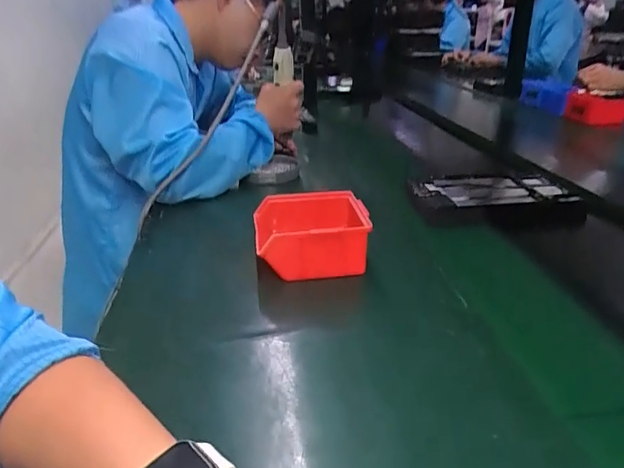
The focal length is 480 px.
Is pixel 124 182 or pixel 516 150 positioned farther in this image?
pixel 516 150

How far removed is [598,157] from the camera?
1388 mm

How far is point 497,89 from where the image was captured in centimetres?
180.1

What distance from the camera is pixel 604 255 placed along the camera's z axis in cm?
73.8

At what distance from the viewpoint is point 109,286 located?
2.855 ft

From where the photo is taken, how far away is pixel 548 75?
2.00m

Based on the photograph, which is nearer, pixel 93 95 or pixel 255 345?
pixel 255 345

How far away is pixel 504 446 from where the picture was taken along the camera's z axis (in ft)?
1.12

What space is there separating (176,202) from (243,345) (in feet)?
1.26

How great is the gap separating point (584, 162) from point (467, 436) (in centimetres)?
131.0

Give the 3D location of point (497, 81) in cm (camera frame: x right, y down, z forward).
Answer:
(69.4, -56.9, 178.7)

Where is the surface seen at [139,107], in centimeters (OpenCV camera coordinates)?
(-25.1, -18.4, 69.5)

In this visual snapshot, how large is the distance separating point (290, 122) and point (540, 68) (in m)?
1.60

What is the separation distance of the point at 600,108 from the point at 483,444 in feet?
4.03

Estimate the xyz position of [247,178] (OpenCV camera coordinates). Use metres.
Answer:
(-0.115, -0.099, 0.849)

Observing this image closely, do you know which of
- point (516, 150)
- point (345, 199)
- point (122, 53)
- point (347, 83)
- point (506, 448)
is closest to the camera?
point (506, 448)

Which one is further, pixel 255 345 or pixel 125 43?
pixel 125 43

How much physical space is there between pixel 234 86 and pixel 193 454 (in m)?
0.84

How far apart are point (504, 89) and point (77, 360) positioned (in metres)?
1.82

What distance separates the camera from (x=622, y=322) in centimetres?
76.3

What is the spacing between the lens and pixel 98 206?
2.716 ft

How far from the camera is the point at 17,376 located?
0.992ft

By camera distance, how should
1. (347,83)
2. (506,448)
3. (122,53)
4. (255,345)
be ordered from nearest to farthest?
(506,448) < (255,345) < (122,53) < (347,83)
